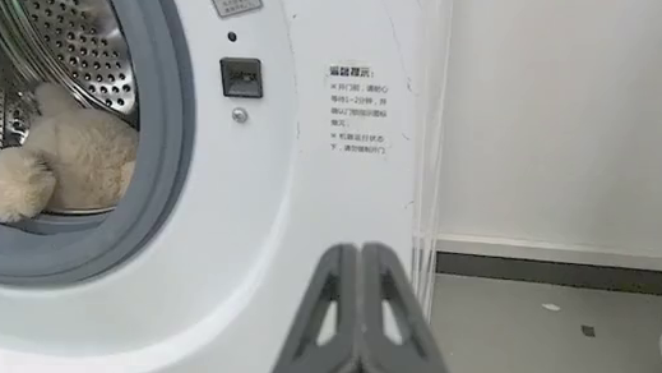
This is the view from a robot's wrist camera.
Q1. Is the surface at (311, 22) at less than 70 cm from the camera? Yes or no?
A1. Yes

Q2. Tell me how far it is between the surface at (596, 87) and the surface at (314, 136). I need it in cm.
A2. 57.6 cm

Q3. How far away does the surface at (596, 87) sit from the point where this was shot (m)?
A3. 0.788 m

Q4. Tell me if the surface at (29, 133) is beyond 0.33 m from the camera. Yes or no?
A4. Yes

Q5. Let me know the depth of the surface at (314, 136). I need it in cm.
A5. 33.5 cm

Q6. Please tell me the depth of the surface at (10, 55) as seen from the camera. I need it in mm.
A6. 636 mm

